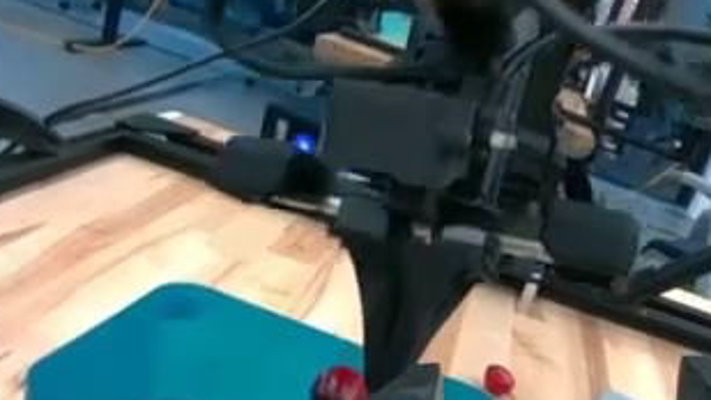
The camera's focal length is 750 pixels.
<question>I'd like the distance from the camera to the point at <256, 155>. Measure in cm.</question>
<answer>About 34.5cm</answer>
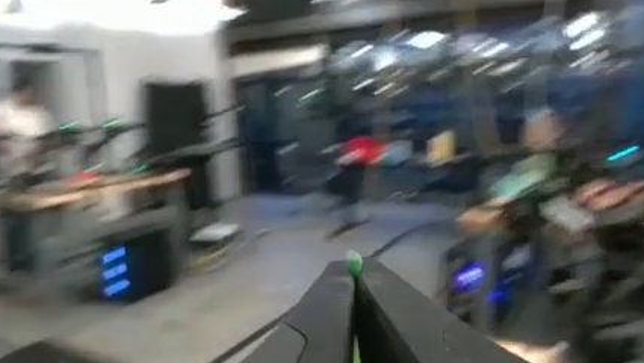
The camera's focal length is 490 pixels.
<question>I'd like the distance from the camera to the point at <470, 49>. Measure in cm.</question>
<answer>About 429.1cm</answer>
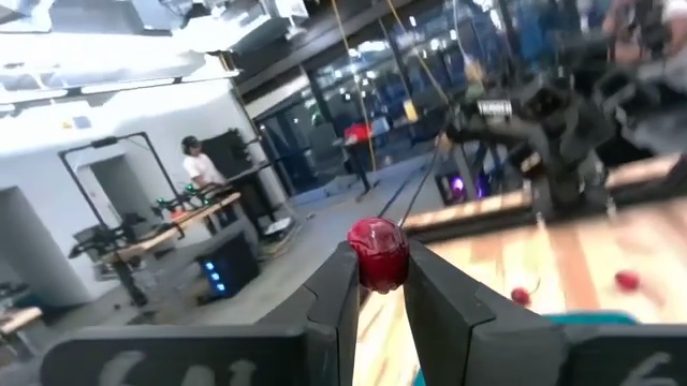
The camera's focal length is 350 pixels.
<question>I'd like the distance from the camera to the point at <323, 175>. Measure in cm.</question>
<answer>About 495.5cm</answer>
